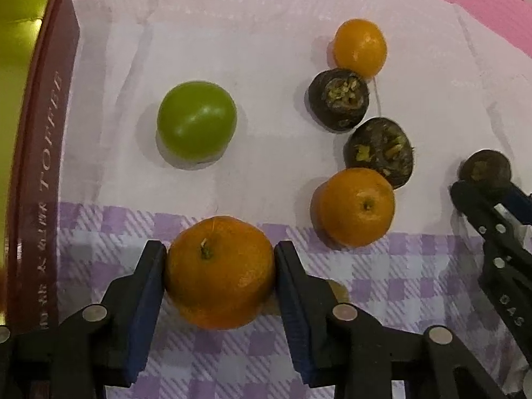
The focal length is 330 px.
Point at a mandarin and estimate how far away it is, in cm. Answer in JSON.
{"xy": [220, 270], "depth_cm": 10.1}
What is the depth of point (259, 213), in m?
0.16
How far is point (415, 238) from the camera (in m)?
0.17
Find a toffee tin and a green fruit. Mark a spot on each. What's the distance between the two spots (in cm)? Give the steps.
Toffee tin: pixel (45, 101), depth ≈ 13.1 cm
Green fruit: pixel (197, 125), depth ≈ 14.2 cm
Offset in the image plane ≈ 6.9 cm
Depth offset = 14.2 − 13.1 = 1.1 cm
Distance = √(offset in the image plane² + depth offset²) = √(6.9² + 1.1²) = 7.0 cm
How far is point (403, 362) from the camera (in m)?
0.06
